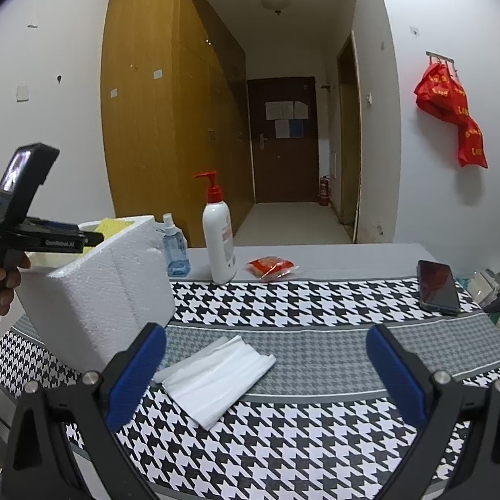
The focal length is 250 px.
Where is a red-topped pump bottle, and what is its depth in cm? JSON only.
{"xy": [218, 242], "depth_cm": 41.6}
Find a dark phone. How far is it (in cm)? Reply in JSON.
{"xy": [438, 286], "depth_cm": 35.9}
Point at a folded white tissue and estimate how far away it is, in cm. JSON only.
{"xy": [217, 377], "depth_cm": 25.5}
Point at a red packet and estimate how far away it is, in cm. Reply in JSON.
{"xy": [271, 267], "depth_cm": 45.0}
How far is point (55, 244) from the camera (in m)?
0.168
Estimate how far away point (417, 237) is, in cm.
126.5
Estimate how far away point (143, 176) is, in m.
1.407
